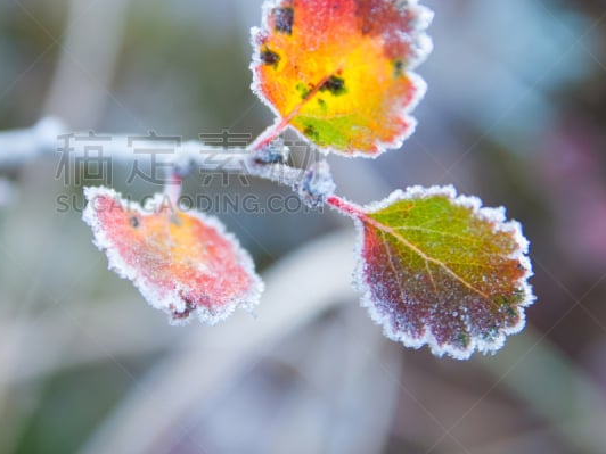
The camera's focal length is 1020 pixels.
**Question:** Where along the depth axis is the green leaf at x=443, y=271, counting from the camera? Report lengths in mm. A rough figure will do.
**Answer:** 87

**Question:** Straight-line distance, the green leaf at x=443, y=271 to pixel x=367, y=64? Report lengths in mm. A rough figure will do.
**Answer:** 19

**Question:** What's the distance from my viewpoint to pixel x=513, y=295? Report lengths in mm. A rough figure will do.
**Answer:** 85

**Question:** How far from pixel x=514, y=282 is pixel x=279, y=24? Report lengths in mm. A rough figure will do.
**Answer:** 30

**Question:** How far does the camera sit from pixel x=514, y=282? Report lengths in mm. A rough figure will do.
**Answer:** 85

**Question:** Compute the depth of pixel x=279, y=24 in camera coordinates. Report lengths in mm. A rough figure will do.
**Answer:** 88

